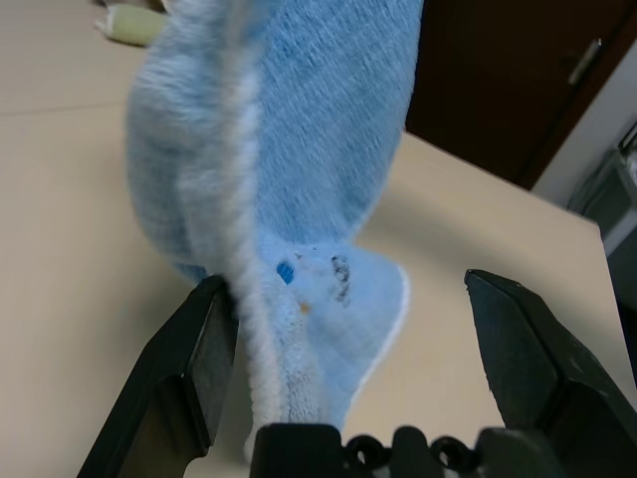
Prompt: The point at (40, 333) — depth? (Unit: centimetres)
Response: about 20.2 cm

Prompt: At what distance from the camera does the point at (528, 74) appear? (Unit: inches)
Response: about 60.3 in

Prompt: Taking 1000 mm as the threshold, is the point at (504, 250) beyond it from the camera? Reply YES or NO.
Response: NO

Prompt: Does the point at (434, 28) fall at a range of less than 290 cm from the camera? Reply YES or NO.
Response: YES

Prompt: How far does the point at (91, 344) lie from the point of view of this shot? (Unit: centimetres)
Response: about 20.6 cm

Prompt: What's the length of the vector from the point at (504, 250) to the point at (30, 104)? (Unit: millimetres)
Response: about 532 mm

